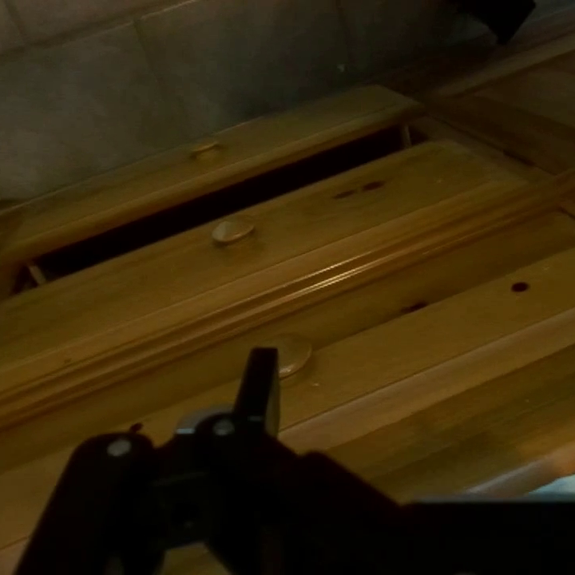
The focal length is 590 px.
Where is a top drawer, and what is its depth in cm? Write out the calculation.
Location: (85, 210)
Endpoints: (5, 239), (400, 95)
Apparent size = √((400 - 5)² + (239 - 95)²) = 420 px
Real size ≈ 52.2 cm
Depth = focal length · real size / apparent size = 590 · 52.2 / 420 = 73.3 cm
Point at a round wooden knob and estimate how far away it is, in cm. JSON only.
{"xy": [294, 348], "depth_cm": 40.5}
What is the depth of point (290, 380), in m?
0.391
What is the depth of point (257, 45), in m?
0.923
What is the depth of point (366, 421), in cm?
34.7
